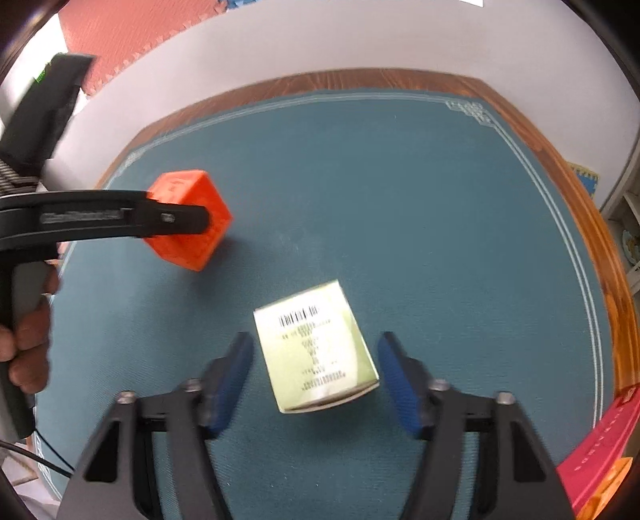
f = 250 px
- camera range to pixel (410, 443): 0.11 m.
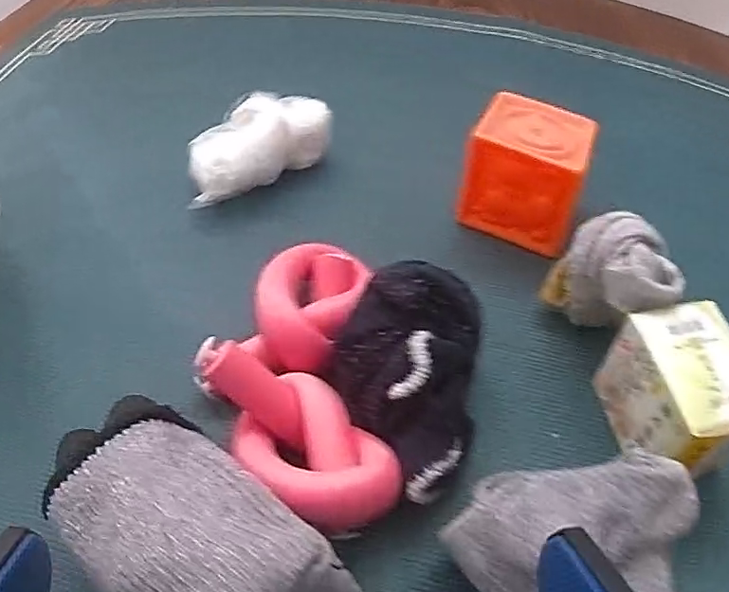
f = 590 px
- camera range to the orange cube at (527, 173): 0.25 m.
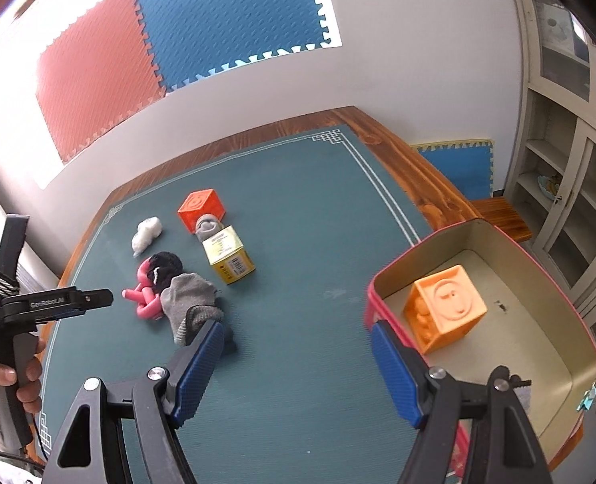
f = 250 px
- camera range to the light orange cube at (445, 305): 0.17 m.
